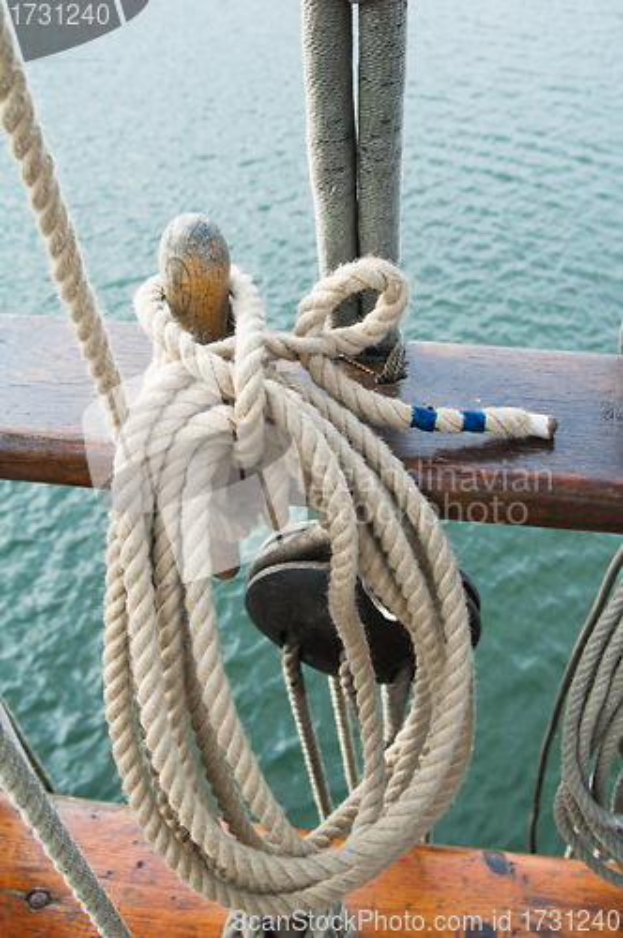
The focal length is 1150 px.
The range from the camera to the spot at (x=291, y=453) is 48in.
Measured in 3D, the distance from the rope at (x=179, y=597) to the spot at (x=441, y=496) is 13in.
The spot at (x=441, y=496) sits 51in from the camera.
